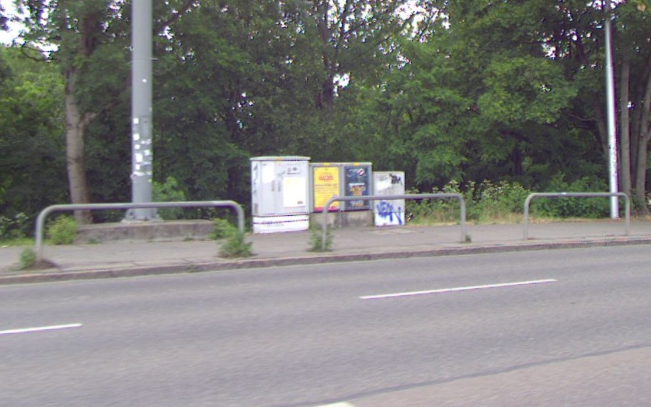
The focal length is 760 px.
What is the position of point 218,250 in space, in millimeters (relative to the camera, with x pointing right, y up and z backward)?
(-1596, -669, -11447)

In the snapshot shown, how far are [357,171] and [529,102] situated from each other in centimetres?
768

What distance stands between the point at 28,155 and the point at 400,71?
13066mm

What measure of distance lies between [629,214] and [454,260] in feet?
34.2

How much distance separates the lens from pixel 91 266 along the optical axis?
10145 millimetres

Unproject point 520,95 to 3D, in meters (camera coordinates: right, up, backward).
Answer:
(5.62, 3.02, -22.14)

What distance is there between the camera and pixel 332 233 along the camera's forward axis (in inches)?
542

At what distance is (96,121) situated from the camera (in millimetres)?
26847

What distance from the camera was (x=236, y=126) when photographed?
29.7 m

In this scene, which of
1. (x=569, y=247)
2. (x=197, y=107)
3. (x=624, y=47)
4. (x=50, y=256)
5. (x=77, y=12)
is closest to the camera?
(x=50, y=256)

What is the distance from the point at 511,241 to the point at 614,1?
8.72m

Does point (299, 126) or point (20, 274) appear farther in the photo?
point (299, 126)

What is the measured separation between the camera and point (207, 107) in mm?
25979

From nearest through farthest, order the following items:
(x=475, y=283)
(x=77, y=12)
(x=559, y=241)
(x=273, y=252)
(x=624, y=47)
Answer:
(x=475, y=283) → (x=273, y=252) → (x=559, y=241) → (x=77, y=12) → (x=624, y=47)

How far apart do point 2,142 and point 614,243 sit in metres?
22.9

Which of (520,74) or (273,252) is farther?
(520,74)

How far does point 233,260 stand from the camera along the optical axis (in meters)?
11.2

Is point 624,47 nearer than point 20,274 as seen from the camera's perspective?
No

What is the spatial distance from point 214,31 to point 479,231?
51.8 feet

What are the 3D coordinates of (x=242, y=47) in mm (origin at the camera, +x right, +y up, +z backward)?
(-3008, 5432, -27338)

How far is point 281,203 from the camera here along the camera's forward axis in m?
15.3

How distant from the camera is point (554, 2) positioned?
22.7m

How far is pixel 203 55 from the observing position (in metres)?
25.7
